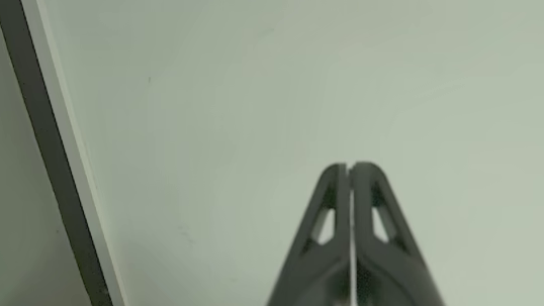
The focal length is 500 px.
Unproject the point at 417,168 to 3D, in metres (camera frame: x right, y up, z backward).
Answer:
(0.224, -0.024, -0.739)

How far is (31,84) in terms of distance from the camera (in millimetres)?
764

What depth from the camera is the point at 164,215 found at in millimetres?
857

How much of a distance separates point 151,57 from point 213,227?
0.30 metres

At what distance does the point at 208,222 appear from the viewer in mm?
852

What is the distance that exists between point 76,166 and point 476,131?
620 millimetres

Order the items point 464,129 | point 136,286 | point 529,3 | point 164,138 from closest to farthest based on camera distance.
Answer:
point 529,3, point 464,129, point 164,138, point 136,286

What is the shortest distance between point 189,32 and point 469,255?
0.57 meters

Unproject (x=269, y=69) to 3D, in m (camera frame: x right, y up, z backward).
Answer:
(-0.002, 0.118, -0.695)

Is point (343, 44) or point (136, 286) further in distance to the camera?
point (136, 286)

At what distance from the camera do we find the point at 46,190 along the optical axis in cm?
84.7

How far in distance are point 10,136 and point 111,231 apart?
232mm

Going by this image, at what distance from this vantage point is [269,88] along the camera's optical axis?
710 mm

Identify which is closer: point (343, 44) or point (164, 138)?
point (343, 44)

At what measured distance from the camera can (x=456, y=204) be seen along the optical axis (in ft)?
2.49

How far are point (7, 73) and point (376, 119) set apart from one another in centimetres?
53.3

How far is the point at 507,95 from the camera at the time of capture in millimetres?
658

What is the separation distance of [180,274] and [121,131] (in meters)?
0.29

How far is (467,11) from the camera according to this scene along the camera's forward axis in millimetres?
610

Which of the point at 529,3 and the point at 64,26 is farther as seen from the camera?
the point at 64,26

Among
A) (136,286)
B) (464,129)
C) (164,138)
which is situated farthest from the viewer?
(136,286)

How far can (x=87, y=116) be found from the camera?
78.3 centimetres

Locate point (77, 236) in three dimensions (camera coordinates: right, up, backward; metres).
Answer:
(-0.333, -0.146, -0.903)
